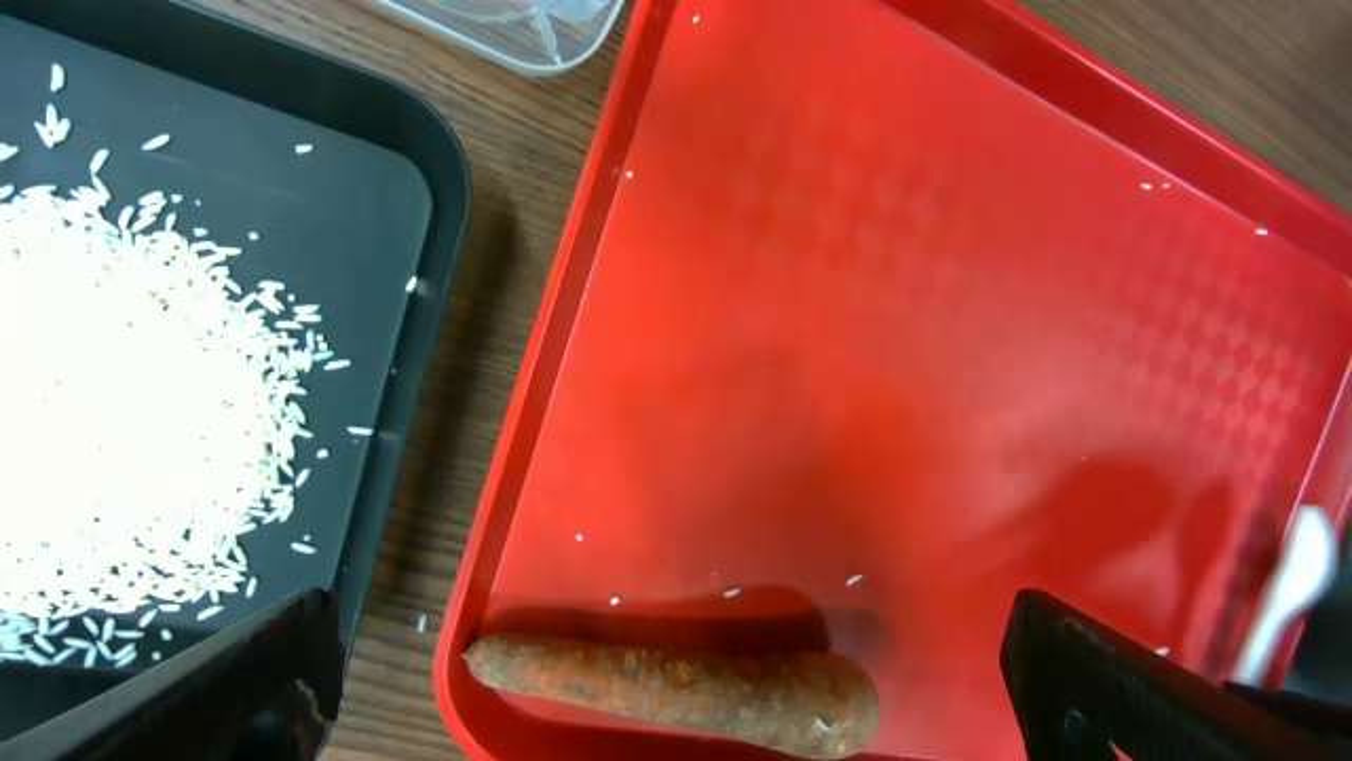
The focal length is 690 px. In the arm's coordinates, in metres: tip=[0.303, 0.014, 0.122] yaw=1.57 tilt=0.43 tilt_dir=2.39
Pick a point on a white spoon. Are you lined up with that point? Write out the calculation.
White spoon: at (1306, 567)
Where the gripper would land: (550, 429)
Gap right in the image ≈ 0.375 m
Gap up in the image ≈ -0.093 m
Image right, in the arm's axes = (cos(yaw), sin(yaw)) = (cos(1.57), sin(1.57)) = (0.001, 1.000)
Image up, in the arm's axes = (-sin(yaw), cos(yaw)) = (-1.000, 0.001)
Move = gap right × image right + gap up × image up = 0.375 × (0.001, 1.000) + (-0.093) × (-1.000, 0.001) = (0.093, 0.375) m
Target = tip + move = (0.303, 0.014) + (0.093, 0.375) = (0.396, 0.389) m
Length of the move = √(0.093² + 0.375²) = 0.386 m
Lined up (within 0.02 m)? 0.386 ≥ 0.02, so no
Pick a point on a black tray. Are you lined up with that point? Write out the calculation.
Black tray: at (353, 210)
Where the gripper would land: (550, 429)
Gap right in the image ≈ -0.054 m
Gap up in the image ≈ 0.067 m
Image right, in the arm's axes = (cos(yaw), sin(yaw)) = (cos(1.57), sin(1.57)) = (0.001, 1.000)
Image up, in the arm's axes = (-sin(yaw), cos(yaw)) = (-1.000, 0.001)
Move = gap right × image right + gap up × image up = -0.054 × (0.001, 1.000) + 0.067 × (-1.000, 0.001) = (-0.067, -0.054) m
Target = tip + move = (0.303, 0.014) + (-0.067, -0.054) = (0.236, -0.040) m
Length of the move = √((-0.067)² + (-0.054)²) = 0.086 m
Lined up (within 0.02 m)? 0.086 ≥ 0.02, so no
